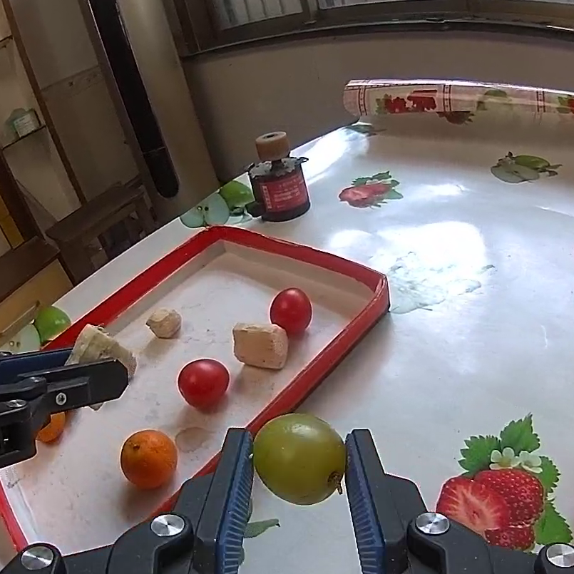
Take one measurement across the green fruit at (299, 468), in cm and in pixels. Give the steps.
Real span ≈ 2.6 cm
Endpoints: (299, 413), (299, 505)
Span in pixels = 505 - 413 = 92 px
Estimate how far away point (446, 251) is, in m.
0.365
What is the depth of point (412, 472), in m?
0.225
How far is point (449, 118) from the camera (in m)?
0.547
